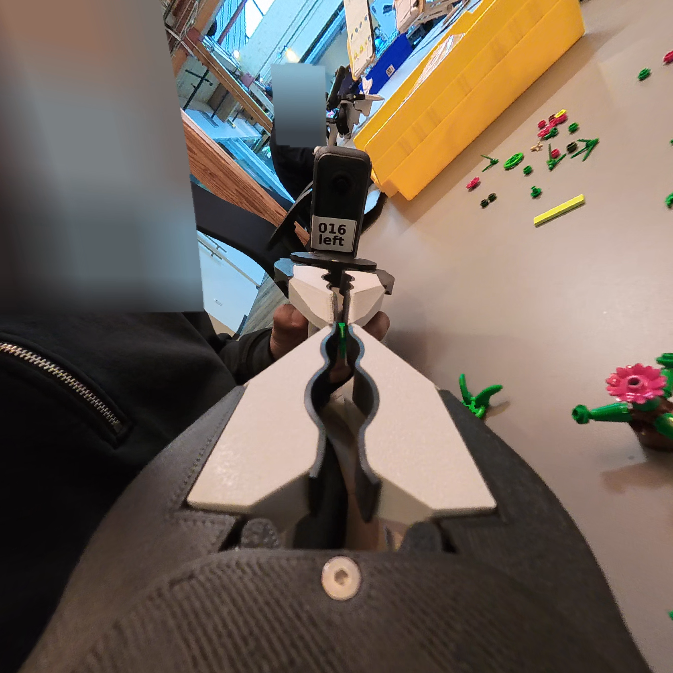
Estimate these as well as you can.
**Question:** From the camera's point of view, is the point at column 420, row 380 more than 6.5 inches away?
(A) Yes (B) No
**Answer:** B

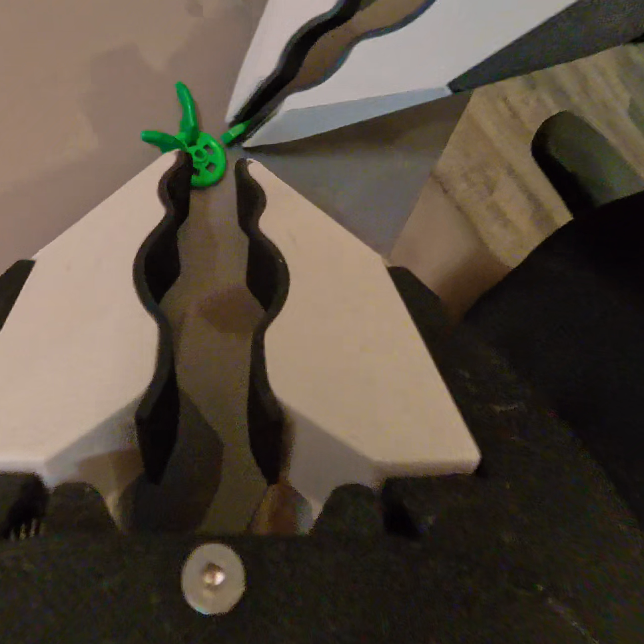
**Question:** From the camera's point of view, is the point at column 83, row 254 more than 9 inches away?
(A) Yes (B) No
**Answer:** B

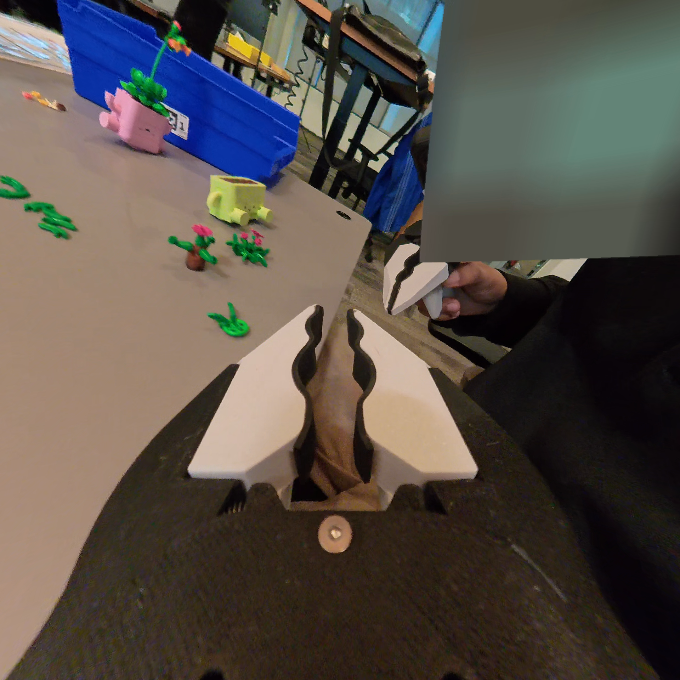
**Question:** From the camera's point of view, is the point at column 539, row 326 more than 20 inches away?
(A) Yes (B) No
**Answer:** B

